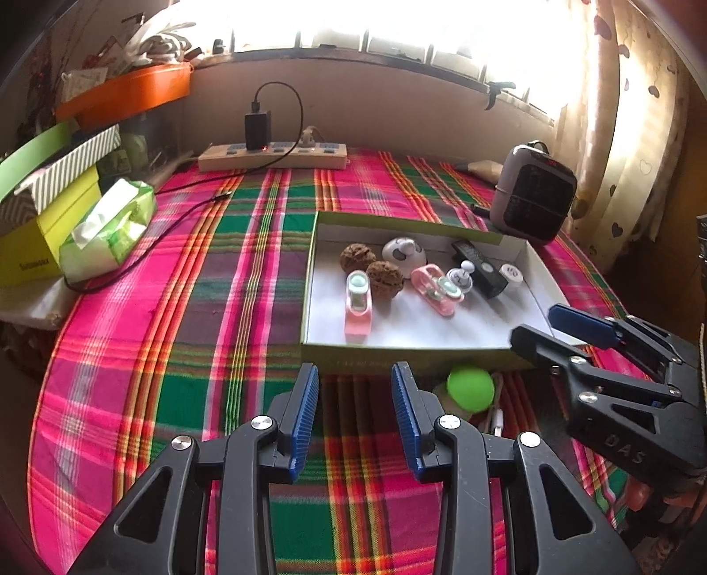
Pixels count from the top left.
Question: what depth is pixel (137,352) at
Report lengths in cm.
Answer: 15.7

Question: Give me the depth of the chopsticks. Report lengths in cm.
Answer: not visible

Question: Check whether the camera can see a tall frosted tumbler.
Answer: no

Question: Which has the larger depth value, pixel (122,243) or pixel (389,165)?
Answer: pixel (389,165)

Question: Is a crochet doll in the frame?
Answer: no

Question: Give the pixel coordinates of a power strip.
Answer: (272,157)

